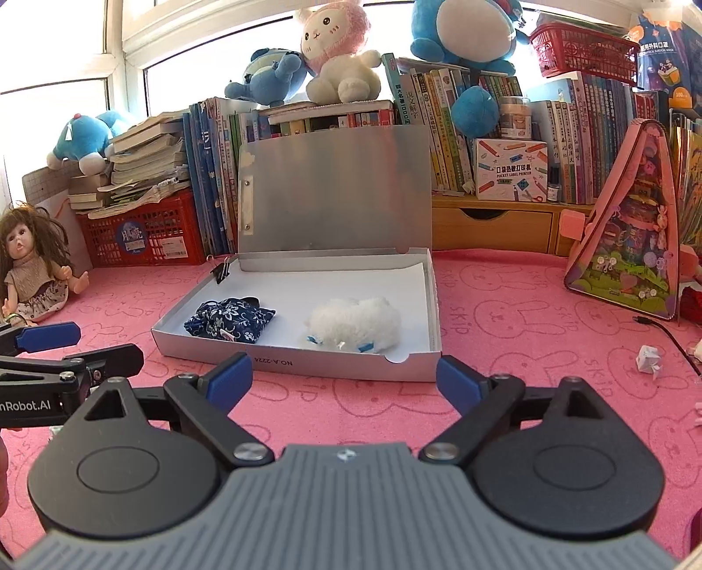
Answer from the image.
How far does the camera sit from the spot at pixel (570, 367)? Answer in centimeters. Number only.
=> 25.1
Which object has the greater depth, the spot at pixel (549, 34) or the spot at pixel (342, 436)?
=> spot at pixel (549, 34)
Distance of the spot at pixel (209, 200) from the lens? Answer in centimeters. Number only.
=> 53.5
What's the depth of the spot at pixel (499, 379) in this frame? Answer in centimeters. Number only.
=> 8.9
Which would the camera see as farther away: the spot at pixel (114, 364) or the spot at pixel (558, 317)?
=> spot at pixel (558, 317)
